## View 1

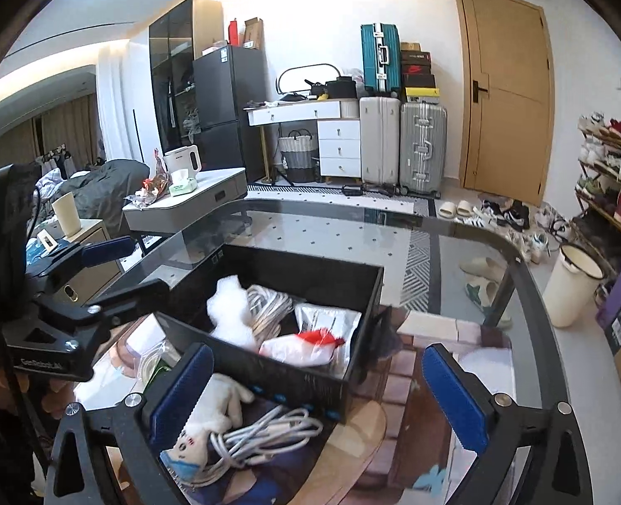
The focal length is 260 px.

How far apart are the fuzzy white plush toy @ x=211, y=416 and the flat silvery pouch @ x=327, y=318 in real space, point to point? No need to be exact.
145 mm or so.
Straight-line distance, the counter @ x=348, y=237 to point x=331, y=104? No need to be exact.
It comes to 1693 mm.
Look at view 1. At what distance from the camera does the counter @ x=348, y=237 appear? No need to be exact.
449 mm, roughly.
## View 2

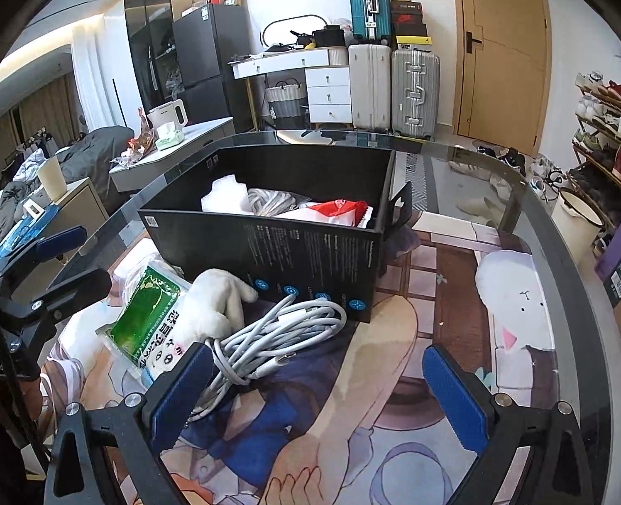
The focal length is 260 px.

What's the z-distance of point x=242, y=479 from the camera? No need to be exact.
It's 91 mm away.
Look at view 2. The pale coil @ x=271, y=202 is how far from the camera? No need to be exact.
Around 230 mm.
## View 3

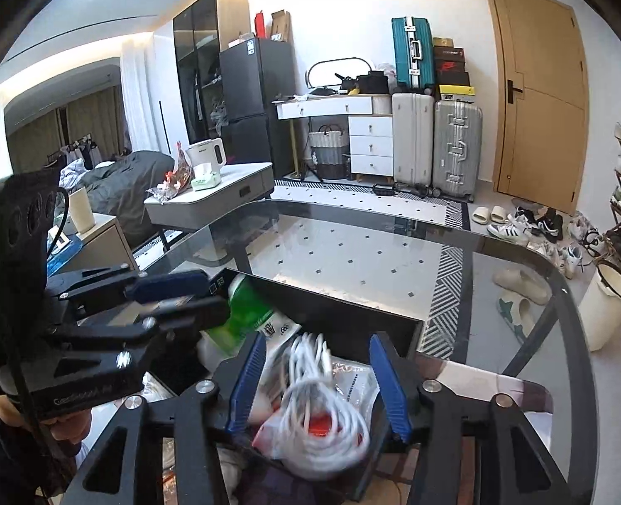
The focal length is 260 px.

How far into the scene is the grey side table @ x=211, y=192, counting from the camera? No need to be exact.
It's roughly 1059 mm from the lens.
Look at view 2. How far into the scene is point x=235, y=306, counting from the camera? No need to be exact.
It's roughly 143 mm from the lens.
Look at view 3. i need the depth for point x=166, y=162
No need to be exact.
1694 mm, roughly.
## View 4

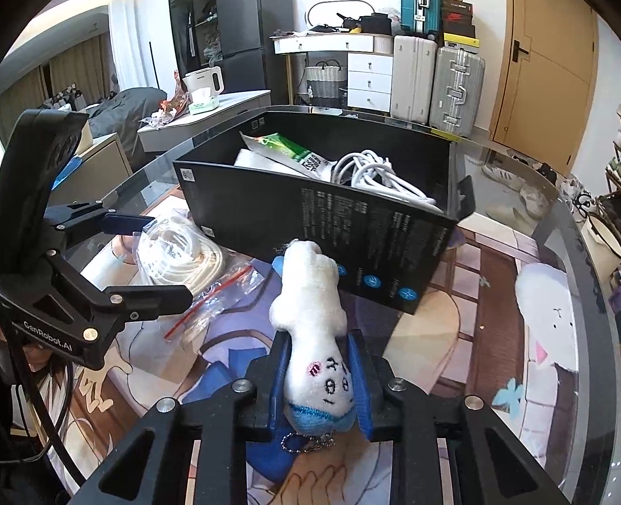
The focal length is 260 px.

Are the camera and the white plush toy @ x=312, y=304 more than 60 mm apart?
Yes.
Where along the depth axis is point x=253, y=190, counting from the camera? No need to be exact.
Estimated at 136 mm.
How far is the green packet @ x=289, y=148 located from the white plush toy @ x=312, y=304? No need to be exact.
116 mm
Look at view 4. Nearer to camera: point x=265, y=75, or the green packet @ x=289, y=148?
The green packet @ x=289, y=148, it seems.
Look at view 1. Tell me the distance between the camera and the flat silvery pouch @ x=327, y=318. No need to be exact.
That's 246 mm.
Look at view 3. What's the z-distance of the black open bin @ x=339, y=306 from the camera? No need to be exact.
Roughly 177 mm from the viewpoint.
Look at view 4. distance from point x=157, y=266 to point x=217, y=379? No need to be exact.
Looks like 93 mm.
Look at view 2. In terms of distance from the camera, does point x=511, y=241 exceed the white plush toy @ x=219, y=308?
Yes.
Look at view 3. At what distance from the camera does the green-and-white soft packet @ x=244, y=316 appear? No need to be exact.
Roughly 190 mm from the viewpoint.
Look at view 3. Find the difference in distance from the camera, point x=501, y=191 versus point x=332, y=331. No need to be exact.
Roughly 1567 mm farther from the camera.
